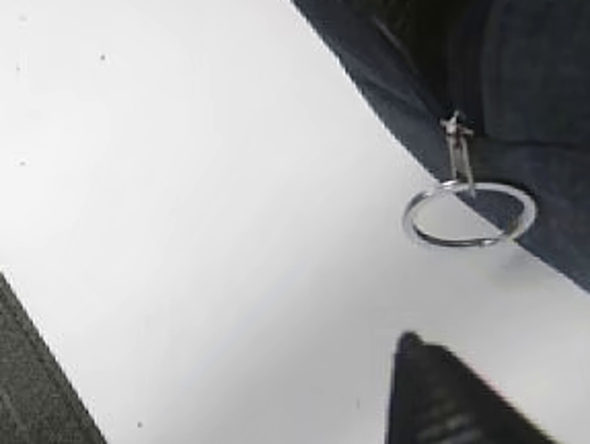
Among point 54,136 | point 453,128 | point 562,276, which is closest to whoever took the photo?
point 453,128

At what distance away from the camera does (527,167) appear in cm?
21.7

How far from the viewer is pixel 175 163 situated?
35.7 cm

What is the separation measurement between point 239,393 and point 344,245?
0.057m

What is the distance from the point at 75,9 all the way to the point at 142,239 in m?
0.118

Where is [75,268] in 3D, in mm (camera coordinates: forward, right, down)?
(351, -78, 16)

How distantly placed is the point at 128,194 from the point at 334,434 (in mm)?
117

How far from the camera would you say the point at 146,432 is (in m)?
0.316

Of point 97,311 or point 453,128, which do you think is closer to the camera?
point 453,128

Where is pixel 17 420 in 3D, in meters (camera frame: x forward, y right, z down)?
(1.193, -0.333, 0.239)

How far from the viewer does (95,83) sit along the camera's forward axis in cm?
38.6

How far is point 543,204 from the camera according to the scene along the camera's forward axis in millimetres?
229

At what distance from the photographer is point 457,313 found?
0.987 feet

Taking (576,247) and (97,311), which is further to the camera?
(97,311)

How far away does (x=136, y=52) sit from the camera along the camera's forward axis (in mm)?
385

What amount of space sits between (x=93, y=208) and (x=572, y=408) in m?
0.175

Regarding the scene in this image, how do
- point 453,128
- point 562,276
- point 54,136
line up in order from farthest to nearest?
point 54,136
point 562,276
point 453,128

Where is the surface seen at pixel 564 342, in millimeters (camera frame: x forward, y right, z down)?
(288, 73, 33)

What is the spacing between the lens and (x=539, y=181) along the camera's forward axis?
8.64 inches

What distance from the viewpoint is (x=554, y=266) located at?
0.290 meters

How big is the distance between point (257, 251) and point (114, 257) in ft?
0.176

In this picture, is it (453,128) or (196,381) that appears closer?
(453,128)

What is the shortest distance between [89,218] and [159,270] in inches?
1.50
